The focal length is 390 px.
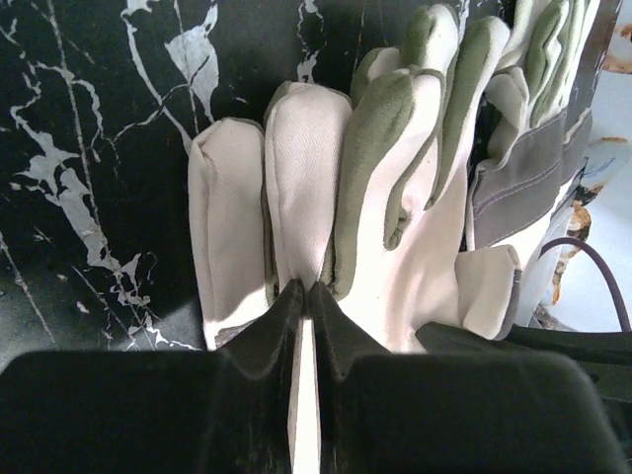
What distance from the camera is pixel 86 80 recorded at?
0.091 meters

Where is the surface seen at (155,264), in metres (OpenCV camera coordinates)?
(-0.049, 0.008, 0.124)

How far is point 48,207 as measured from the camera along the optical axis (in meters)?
0.096

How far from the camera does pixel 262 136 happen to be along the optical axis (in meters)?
0.120

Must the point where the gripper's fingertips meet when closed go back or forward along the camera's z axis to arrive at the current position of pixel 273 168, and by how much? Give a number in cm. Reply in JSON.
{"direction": "back", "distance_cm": 2.6}

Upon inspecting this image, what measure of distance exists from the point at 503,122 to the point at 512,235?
0.116m

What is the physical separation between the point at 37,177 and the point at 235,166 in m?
0.051

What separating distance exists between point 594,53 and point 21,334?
464 millimetres

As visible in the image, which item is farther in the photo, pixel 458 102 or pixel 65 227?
pixel 458 102

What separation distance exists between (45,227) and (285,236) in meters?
0.069

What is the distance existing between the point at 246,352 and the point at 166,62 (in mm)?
78

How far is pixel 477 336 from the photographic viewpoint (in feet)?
0.628

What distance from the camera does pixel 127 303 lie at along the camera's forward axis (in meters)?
0.122

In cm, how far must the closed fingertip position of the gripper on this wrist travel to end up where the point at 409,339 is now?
9.7

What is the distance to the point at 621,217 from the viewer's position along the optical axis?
1.651 ft

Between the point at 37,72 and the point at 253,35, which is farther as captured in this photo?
the point at 253,35

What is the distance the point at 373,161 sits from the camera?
130 mm

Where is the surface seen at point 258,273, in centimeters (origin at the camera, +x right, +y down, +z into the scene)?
(-1.8, 1.2, 13.8)

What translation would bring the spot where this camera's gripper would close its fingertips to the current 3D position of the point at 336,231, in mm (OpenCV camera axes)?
(11, -22, -8)

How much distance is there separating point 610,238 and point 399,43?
1.736 feet

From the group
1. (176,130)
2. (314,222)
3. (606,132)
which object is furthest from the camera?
(606,132)

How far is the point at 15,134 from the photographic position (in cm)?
8.6

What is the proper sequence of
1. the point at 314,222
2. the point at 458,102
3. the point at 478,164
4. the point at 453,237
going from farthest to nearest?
1. the point at 478,164
2. the point at 453,237
3. the point at 458,102
4. the point at 314,222

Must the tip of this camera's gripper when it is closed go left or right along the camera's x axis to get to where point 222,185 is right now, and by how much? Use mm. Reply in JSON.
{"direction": "left", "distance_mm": 25}

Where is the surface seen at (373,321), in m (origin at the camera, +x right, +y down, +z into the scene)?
(0.032, 0.040, 0.192)

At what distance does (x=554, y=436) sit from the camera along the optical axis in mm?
30

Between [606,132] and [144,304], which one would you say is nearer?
[144,304]
